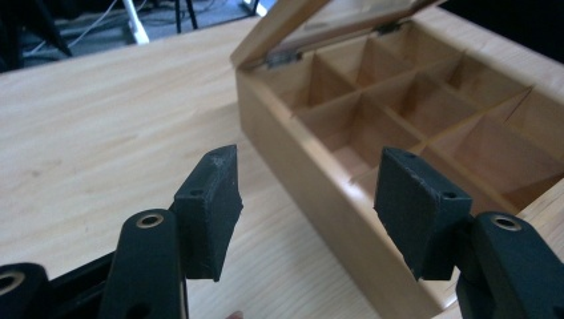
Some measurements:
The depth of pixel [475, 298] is 64 mm.
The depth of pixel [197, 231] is 72 mm.
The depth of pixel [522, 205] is 227 mm.
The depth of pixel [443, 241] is 72 mm.
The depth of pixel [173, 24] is 1748 mm.
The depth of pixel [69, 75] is 373 mm.
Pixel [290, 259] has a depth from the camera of 221 mm.
